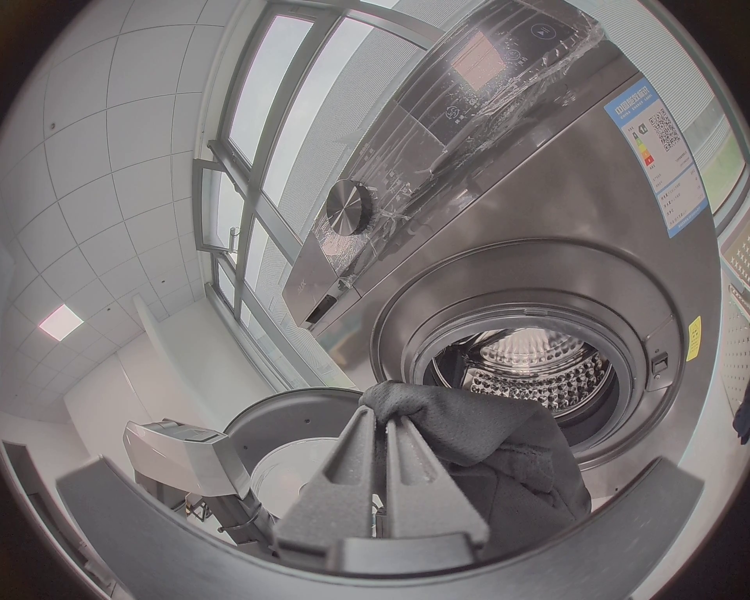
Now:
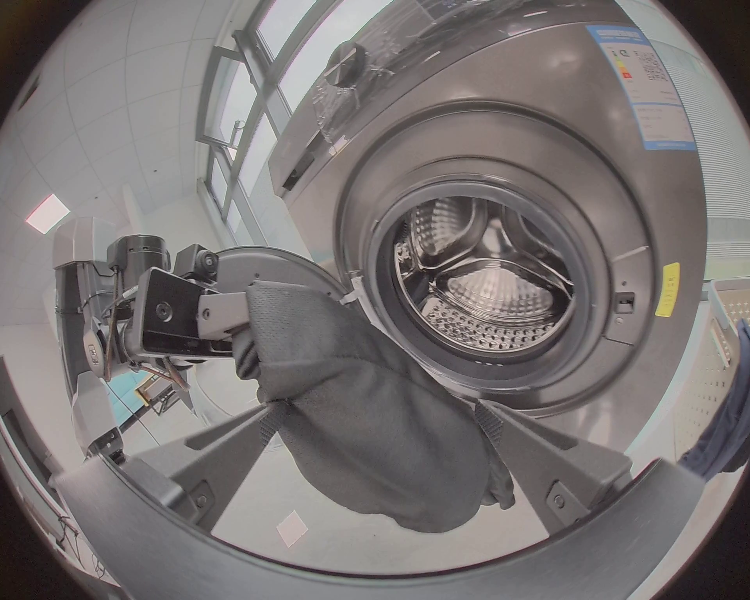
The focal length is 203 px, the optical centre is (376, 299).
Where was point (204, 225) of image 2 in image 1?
[219, 326]
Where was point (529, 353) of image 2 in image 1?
[580, 415]
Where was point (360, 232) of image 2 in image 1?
[400, 360]
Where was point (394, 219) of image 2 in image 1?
[436, 352]
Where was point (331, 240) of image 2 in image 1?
[370, 366]
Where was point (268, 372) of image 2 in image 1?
moved
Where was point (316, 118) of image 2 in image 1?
[328, 262]
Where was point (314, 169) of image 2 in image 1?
[338, 309]
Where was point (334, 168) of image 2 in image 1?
[360, 310]
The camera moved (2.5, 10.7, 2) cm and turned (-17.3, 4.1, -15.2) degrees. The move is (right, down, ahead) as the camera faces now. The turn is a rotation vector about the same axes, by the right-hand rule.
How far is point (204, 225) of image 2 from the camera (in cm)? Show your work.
Same point in image 1: (219, 326)
Lens distortion: too large to triangulate
Estimated depth ~ 283.6 cm
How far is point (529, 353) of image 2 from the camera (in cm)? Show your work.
Same point in image 1: (580, 415)
Lens distortion: too large to triangulate
Estimated depth ~ 27.4 cm
